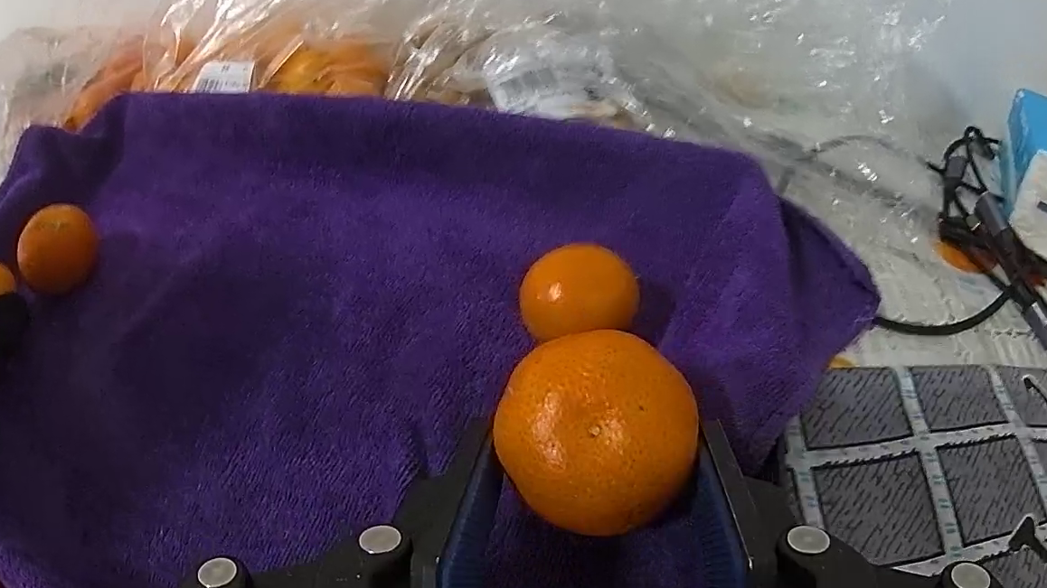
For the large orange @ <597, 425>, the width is 0.041 meters.
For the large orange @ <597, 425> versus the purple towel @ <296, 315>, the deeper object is the purple towel.
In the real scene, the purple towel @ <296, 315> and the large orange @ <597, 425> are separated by 0.117 meters, point to point.
